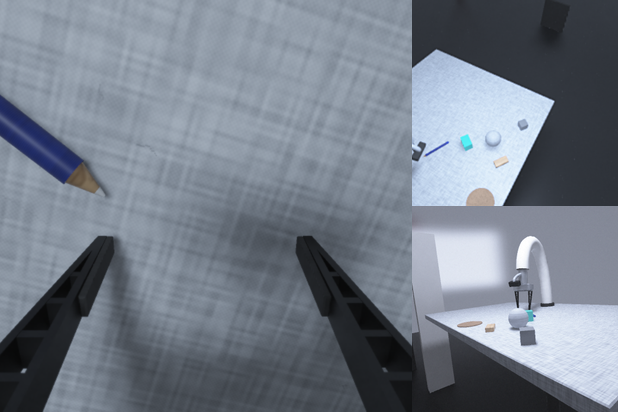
how far away is pixel (237, 243) from the camera in this shot
Report lengths in m. Answer: 0.152m
Which object lies further away from the lens, the pen at (11, 123) or pixel (406, 304)? Answer: pixel (406, 304)
I want to know how far pixel (282, 95) is from the camera. Report lengths in m. Answer: 0.136m
